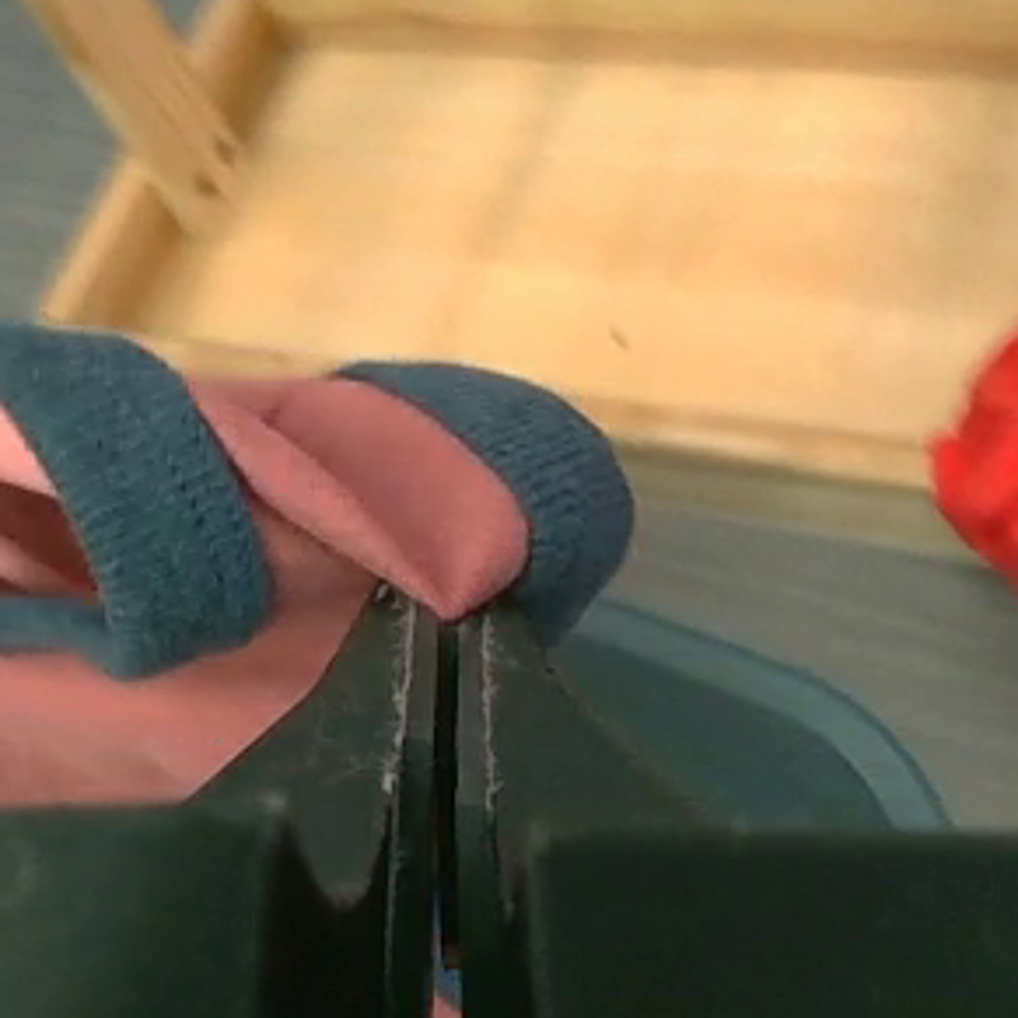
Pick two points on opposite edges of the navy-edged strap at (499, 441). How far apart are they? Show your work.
Physical size ≈ 3.0 cm
Edges: (441, 365), (607, 581)
Size in the image = √((607 - 441)² + (581 - 365)²) = 272 px
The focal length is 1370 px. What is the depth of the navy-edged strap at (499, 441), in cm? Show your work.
Distance = focal length × physical size / size in the image = 1370 × 3.0 / 272 = 15.1 cm
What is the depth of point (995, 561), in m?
0.428
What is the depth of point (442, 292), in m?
0.599
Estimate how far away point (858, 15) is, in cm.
57.4
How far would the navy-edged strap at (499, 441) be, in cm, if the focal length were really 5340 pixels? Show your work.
Distance = focal length × physical size / size in the image = 5340 × 3.0 / 272 = 58.9 cm
